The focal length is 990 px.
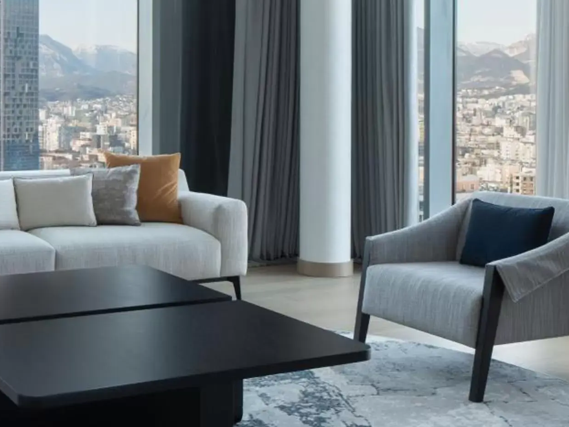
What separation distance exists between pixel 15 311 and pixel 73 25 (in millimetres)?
3535

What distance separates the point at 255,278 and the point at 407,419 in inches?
115

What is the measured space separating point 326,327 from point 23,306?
2.05 m

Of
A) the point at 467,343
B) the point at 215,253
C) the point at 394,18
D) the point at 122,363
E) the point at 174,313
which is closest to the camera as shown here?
the point at 122,363

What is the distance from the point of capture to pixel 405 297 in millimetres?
4166

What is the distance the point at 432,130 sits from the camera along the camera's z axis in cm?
639

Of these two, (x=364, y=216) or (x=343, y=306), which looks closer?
(x=343, y=306)

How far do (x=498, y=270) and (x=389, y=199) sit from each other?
292 cm

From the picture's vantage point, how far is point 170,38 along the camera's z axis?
6.61m

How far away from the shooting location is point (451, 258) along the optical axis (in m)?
4.63

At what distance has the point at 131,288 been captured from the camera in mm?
3598

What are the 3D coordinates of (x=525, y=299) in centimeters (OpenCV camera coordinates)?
(92, 33, 393)

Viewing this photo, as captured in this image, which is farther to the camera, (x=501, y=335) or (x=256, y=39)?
(x=256, y=39)

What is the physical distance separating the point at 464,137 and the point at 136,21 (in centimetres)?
231

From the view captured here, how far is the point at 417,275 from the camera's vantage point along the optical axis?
13.6 ft

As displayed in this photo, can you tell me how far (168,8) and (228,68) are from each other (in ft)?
1.98

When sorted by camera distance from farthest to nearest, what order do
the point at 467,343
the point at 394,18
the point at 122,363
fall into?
the point at 394,18
the point at 467,343
the point at 122,363

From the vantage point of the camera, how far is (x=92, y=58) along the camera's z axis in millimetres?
6415

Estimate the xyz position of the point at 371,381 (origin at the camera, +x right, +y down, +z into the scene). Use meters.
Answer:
(0.34, 0.66, 4.01)

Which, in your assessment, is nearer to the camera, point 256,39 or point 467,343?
point 467,343

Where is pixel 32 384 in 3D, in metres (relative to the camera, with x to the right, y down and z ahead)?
(-0.59, 0.40, 2.33)

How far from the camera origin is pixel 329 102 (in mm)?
6326

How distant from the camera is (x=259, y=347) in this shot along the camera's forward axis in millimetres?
2703
